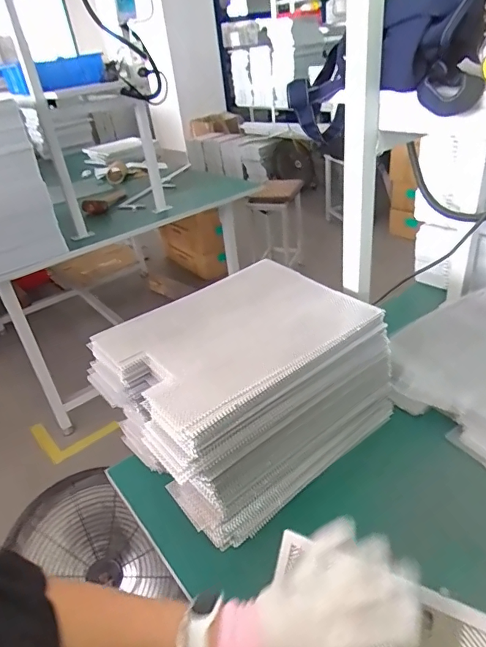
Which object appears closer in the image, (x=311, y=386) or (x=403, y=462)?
(x=311, y=386)

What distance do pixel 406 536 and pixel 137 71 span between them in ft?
4.805

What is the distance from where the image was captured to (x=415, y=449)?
72.4cm

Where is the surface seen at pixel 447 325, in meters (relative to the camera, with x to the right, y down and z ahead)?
(0.344, 0.003, 0.765)

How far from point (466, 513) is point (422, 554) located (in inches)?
3.60

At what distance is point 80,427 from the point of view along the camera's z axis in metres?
1.832

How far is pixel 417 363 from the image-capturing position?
726 mm

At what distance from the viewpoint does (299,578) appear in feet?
1.236

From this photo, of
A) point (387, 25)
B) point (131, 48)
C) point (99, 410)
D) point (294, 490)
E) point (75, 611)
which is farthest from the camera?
point (99, 410)

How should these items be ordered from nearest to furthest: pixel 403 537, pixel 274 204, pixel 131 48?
pixel 403 537 → pixel 131 48 → pixel 274 204

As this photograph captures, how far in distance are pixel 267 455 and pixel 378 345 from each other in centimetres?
22.3

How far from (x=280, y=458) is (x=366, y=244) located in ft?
1.100

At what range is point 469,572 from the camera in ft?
2.061

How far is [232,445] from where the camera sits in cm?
51.9

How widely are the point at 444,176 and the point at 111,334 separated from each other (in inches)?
27.88

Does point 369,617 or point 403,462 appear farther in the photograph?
point 403,462

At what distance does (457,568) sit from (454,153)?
71.9 centimetres

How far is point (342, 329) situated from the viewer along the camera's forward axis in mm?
613

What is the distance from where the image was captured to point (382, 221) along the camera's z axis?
8.994 ft

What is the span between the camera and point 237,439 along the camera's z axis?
20.58 inches

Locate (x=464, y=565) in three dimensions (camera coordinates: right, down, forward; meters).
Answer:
(0.310, 0.340, 0.636)

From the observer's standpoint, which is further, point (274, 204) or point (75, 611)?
point (274, 204)

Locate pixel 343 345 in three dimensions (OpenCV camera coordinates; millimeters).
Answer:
(134, 30, 602)
